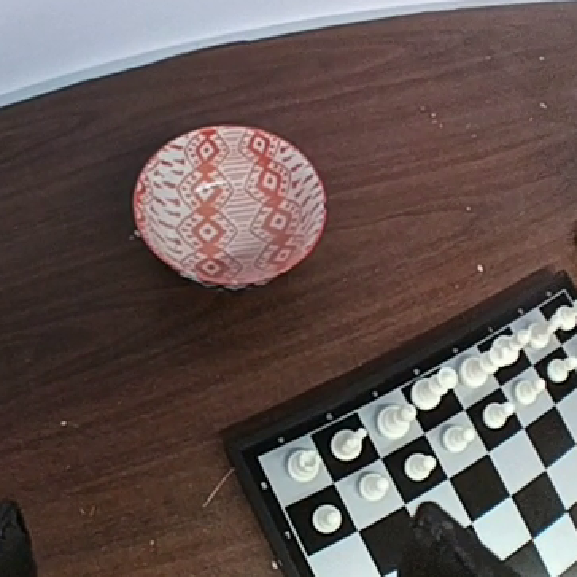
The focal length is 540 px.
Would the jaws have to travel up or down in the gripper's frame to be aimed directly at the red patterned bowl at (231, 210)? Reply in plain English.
To aim directly at the red patterned bowl at (231, 210), the end effector must shift, in its own frame, down.
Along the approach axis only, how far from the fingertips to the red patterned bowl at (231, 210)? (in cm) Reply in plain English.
Measured along the approach axis, the fingertips are short of the red patterned bowl at (231, 210) by 29.2 cm.
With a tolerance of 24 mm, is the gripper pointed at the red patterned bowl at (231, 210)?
No.
